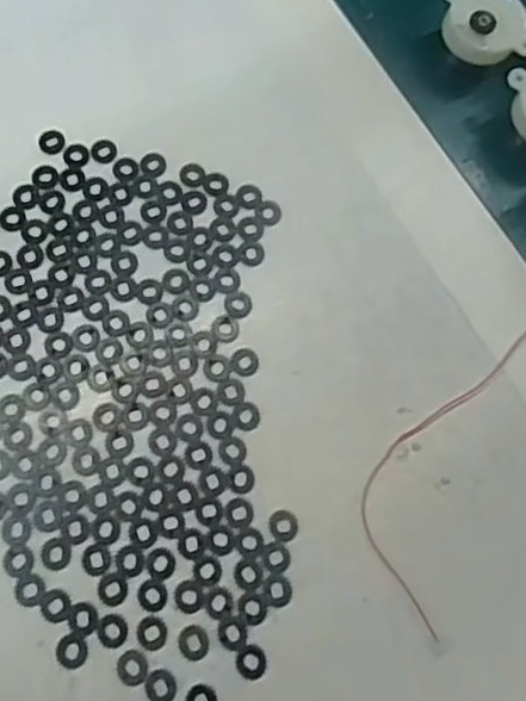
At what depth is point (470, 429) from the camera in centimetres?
30.0

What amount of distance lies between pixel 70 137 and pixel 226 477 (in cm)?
14.8

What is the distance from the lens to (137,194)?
30.0cm

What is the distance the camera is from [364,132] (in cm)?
31.8

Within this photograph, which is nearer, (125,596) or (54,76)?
(125,596)

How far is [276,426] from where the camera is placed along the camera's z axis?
29.2 cm

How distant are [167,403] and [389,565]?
0.314ft

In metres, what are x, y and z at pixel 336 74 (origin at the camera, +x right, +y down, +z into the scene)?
(0.032, -0.120, 0.322)

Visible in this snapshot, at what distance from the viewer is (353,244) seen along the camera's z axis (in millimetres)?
309

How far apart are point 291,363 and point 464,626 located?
10.5 centimetres

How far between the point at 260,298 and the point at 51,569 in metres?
0.122

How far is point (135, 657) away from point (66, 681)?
0.024 metres

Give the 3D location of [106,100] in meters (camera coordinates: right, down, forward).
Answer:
(-0.066, -0.105, 0.306)

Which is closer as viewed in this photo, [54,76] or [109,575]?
[109,575]

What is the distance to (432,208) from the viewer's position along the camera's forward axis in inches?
12.44

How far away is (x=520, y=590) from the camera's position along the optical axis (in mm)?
292

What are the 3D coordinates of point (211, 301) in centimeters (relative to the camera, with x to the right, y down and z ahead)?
(-2.0, -2.0, 29.7)

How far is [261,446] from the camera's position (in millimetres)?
291

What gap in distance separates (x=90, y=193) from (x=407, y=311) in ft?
0.441

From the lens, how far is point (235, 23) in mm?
322
